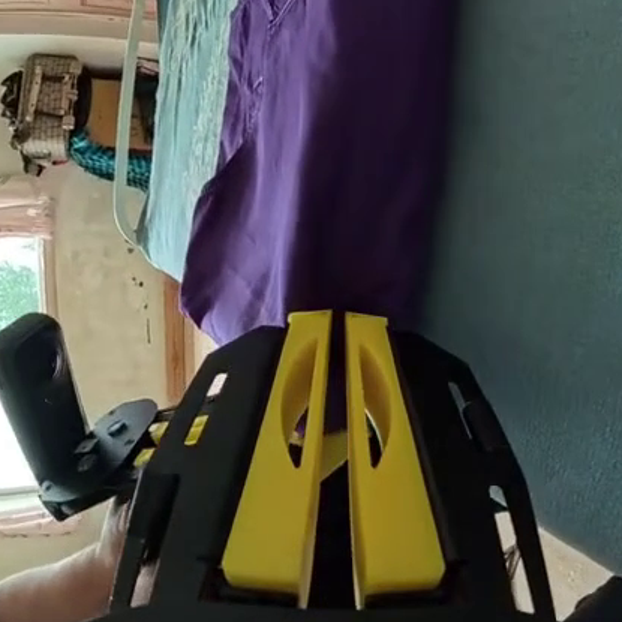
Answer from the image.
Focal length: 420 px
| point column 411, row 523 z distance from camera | 2.5 inches |
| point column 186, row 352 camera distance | 107.1 inches |
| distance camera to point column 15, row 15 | 44.2 inches |
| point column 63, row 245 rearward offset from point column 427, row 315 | 78.7 inches |
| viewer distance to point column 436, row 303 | 6.2 inches |
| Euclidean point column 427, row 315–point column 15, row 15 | 73.3 inches |
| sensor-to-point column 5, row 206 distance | 75.9 inches |
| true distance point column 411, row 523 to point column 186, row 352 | 110.1 inches |
